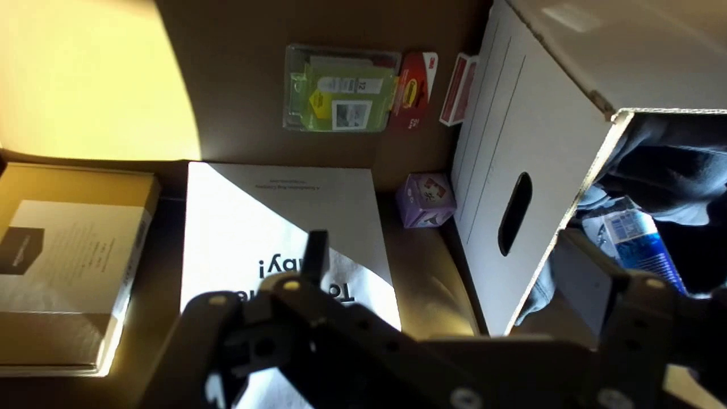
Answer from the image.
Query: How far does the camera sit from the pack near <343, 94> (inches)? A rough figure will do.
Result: The pack near <343, 94> sits about 18 in away.
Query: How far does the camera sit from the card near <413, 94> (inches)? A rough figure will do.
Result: The card near <413, 94> sits about 19 in away.
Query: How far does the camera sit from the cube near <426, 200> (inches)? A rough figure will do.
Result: The cube near <426, 200> sits about 22 in away.
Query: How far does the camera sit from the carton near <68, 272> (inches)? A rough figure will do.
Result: The carton near <68, 272> sits about 17 in away.
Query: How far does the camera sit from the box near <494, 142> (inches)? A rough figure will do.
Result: The box near <494, 142> sits about 17 in away.
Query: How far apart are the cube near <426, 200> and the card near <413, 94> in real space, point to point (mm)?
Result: About 144 mm apart.
